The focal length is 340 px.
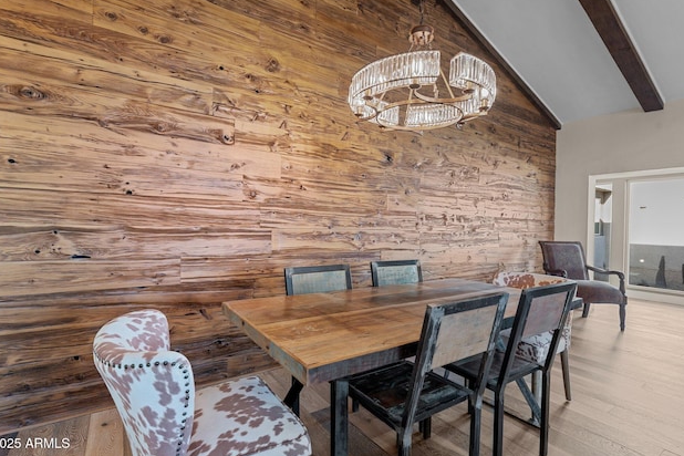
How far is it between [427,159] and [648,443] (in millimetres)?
2896

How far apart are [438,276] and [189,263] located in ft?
8.97

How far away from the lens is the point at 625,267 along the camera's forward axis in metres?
5.35

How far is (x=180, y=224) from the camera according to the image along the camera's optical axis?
238 centimetres

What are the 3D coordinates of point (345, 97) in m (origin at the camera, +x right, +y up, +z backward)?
(0.04, 1.22, -3.20)

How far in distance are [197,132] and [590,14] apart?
3.95 meters

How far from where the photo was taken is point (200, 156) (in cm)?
245

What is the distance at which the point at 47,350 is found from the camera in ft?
6.55

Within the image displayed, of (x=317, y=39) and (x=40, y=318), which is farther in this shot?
(x=317, y=39)

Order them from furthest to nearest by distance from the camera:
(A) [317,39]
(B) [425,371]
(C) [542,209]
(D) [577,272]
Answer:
(C) [542,209] > (D) [577,272] > (A) [317,39] > (B) [425,371]

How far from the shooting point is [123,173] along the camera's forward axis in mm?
2195

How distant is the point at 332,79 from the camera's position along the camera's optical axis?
10.2 feet

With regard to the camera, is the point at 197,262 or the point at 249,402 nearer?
the point at 249,402

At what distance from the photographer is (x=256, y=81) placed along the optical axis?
2.70 metres

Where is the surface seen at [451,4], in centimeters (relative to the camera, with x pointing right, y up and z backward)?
(128, 262, -401)

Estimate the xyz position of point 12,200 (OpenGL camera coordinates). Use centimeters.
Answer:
(-183, 15, -191)

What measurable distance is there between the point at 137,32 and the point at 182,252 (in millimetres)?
1467

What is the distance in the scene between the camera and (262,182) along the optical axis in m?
2.73

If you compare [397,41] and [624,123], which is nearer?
[397,41]

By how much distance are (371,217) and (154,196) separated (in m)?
1.91

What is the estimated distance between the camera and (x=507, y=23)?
4030 millimetres

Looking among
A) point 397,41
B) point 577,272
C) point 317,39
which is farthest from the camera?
point 577,272

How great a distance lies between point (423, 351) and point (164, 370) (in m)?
0.84
